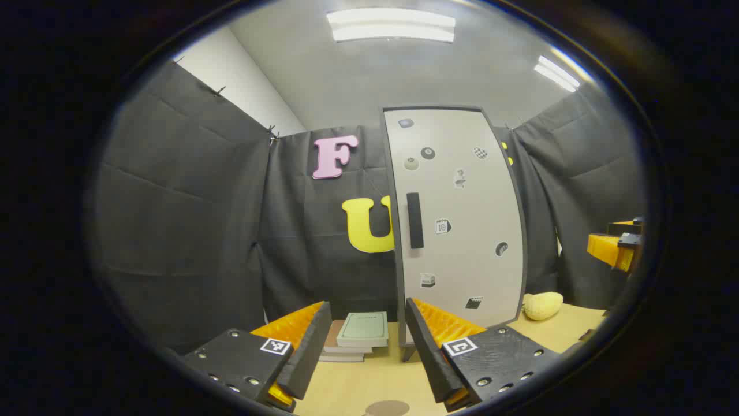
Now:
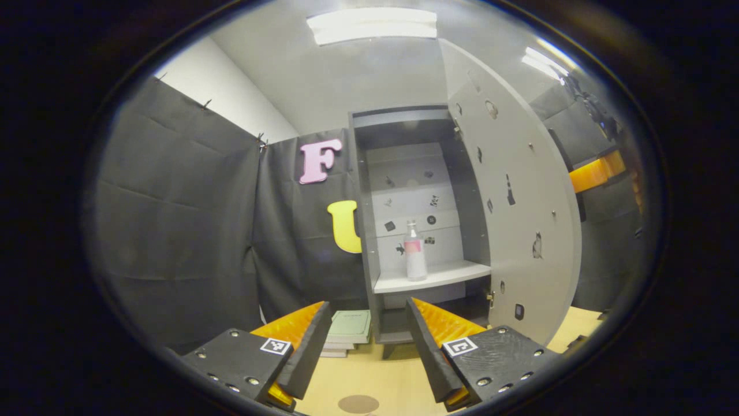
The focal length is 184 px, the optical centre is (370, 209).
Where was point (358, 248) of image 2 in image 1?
[374, 248]
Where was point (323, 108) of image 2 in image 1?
[336, 105]
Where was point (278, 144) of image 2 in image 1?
[290, 137]
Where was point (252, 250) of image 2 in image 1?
[258, 246]
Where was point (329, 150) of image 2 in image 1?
[345, 146]
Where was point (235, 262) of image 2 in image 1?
[239, 259]
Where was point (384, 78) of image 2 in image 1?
[399, 76]
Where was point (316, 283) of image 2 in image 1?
[326, 284]
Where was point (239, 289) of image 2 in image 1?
[242, 288]
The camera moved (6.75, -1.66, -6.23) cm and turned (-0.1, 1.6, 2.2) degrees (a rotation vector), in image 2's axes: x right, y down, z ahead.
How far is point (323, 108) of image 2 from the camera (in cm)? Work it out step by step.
Match in image 1: (336, 105)
Lens distortion: too large to triangulate
Depth ≈ 231.1 cm
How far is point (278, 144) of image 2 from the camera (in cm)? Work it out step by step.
Match in image 1: (290, 137)
Lens distortion: too large to triangulate
Depth ≈ 124.5 cm
